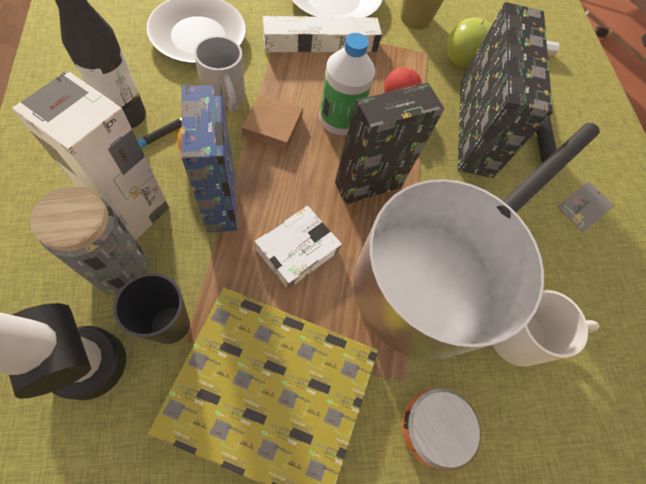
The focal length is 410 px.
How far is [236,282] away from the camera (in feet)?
1.744

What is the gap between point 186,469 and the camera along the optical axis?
44.3cm

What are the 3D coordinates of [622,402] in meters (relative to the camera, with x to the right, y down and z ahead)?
(0.388, 0.208, 0.528)

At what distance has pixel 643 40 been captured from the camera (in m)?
1.589

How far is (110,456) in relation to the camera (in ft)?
1.443

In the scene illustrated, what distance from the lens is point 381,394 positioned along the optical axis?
0.498m

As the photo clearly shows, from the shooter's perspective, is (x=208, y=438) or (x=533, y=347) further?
(x=533, y=347)

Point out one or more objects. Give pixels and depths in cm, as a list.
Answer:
- box [94, 148]: 38.7 cm
- pot [455, 263]: 57.5 cm
- mug [549, 331]: 53.8 cm
- plate [192, 25]: 70.6 cm

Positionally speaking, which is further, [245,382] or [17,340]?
[245,382]

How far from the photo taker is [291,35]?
677 millimetres

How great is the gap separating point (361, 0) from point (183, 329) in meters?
0.685

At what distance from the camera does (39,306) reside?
0.368 m

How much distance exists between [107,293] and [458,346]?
41.3 centimetres

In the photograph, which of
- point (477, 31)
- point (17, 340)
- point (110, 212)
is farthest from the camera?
point (477, 31)

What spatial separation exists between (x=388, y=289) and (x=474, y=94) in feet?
1.128

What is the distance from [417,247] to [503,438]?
0.853 feet

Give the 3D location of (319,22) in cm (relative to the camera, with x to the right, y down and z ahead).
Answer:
(-0.6, -37.4, 69.4)

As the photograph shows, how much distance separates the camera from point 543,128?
67.6cm
